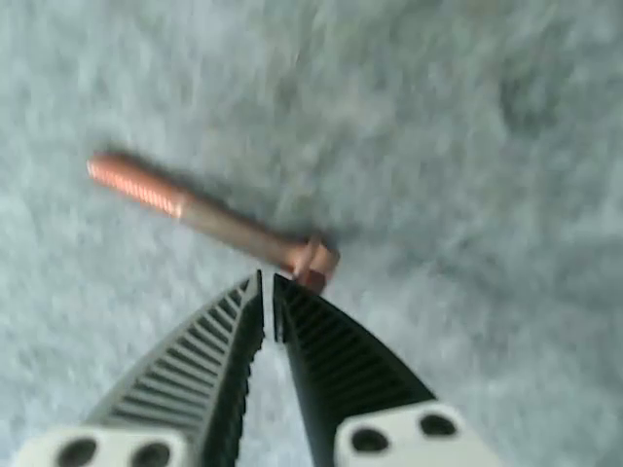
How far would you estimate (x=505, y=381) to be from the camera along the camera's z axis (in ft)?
0.476

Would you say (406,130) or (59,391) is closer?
(406,130)

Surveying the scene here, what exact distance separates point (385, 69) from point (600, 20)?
53mm

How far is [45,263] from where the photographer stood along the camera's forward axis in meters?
0.151

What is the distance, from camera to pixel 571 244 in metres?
0.127

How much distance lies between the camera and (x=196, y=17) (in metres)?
0.115

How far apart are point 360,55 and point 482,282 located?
0.246 ft

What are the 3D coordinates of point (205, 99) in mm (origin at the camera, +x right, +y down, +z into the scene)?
(-29, -38, 122)

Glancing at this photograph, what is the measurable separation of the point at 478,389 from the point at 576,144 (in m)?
0.083

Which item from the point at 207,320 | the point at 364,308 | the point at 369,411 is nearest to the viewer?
the point at 369,411

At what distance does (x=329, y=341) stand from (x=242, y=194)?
0.179 feet

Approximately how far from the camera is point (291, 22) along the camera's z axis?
113mm

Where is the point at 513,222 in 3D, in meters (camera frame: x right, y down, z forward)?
(0.059, -0.004, 0.126)

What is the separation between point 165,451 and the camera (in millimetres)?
70

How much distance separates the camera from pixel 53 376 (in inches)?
6.66

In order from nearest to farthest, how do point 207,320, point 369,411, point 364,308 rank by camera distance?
point 369,411, point 207,320, point 364,308

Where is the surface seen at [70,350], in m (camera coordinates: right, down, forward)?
(-0.088, 0.042, 0.163)

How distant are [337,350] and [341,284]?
0.147ft

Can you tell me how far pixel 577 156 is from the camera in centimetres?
11.9

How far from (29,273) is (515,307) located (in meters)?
0.162

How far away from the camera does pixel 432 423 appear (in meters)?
0.076

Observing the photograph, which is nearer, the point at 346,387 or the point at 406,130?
the point at 346,387
